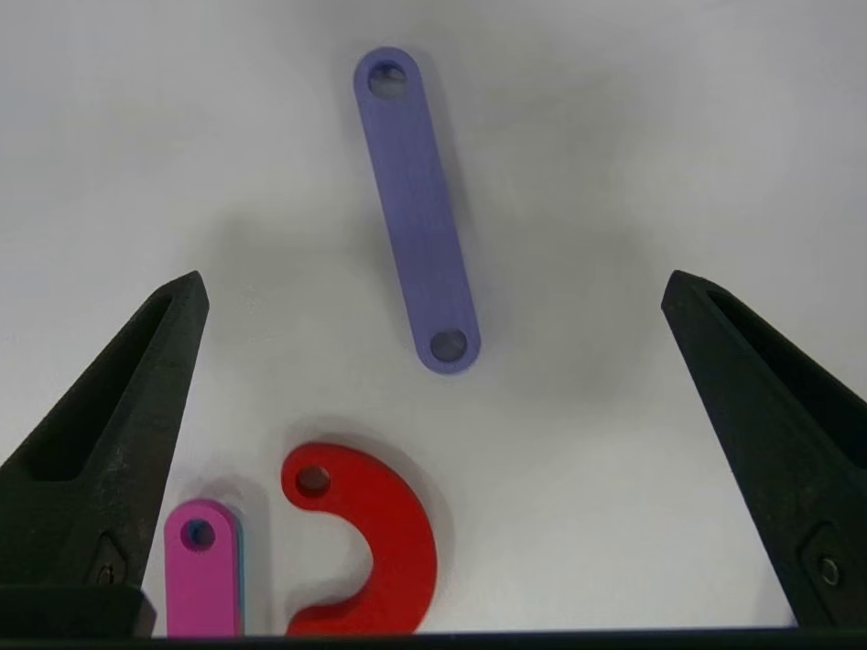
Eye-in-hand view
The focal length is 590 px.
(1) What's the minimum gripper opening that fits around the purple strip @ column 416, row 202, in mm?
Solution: 18 millimeters
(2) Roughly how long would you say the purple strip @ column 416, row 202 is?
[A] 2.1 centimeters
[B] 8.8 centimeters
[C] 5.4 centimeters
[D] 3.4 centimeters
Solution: [B] 8.8 centimeters
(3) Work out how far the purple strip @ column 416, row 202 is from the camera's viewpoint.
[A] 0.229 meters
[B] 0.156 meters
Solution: [B] 0.156 meters
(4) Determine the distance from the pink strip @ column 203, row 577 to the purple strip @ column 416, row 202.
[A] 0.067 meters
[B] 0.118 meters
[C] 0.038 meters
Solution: [B] 0.118 meters
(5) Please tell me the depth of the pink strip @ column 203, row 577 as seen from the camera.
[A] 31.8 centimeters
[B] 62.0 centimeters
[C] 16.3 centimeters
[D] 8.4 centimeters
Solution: [C] 16.3 centimeters
